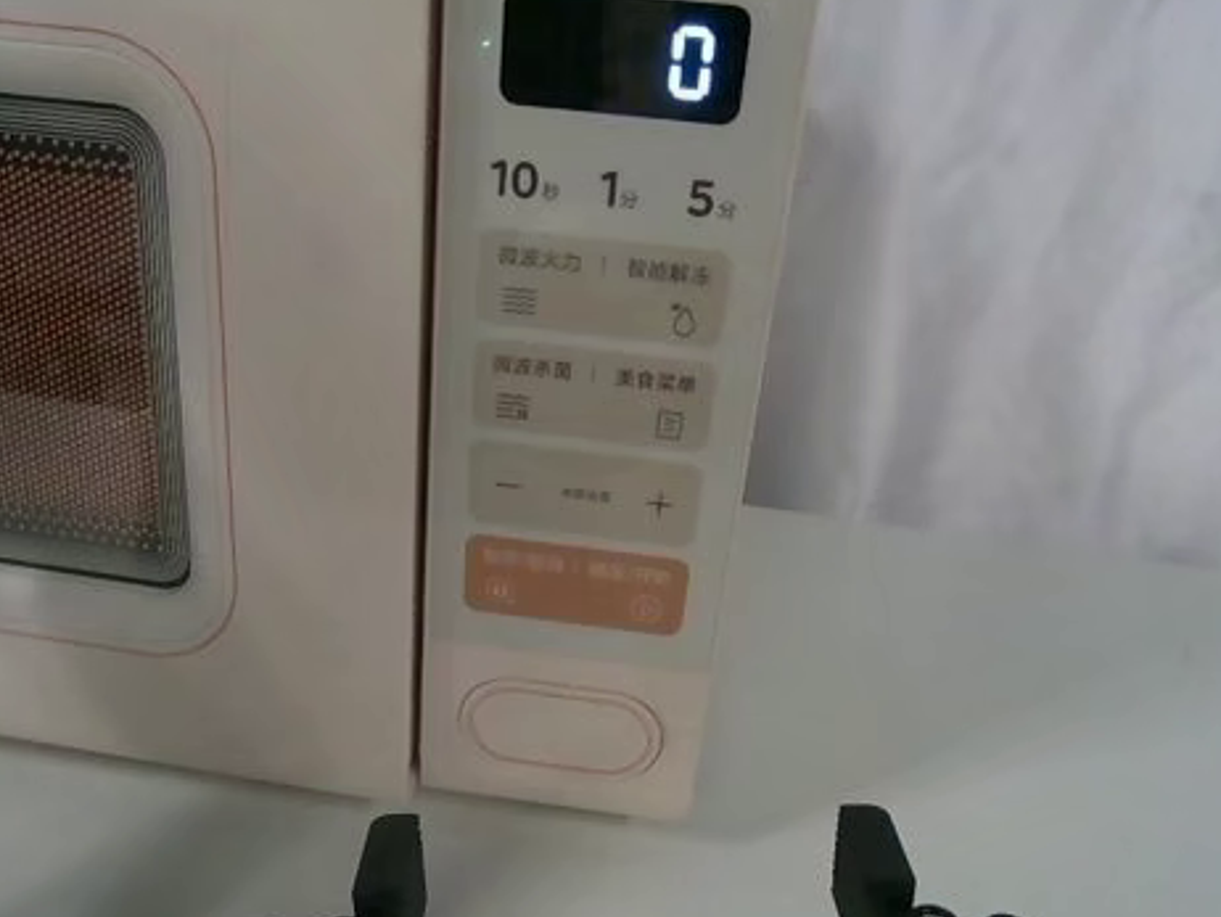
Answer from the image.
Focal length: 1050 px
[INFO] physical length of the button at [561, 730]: 58 mm
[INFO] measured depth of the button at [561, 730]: 295 mm
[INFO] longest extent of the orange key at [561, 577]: 59 mm
